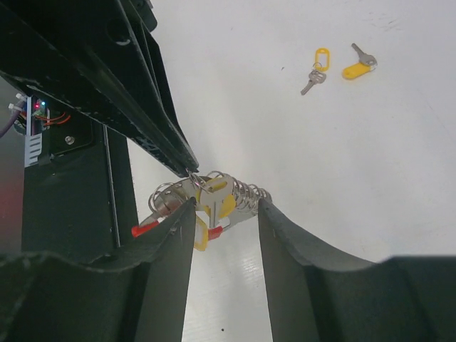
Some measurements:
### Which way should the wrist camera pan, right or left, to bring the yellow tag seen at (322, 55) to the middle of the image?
right

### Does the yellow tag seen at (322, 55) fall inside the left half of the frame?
no

